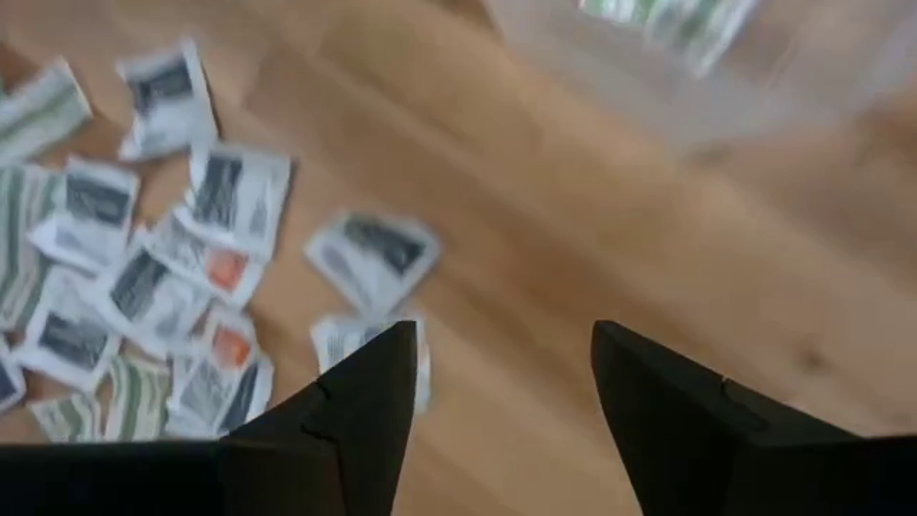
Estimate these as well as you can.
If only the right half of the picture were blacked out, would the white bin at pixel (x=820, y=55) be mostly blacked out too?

yes

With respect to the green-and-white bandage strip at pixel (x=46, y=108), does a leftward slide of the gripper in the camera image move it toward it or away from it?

toward it

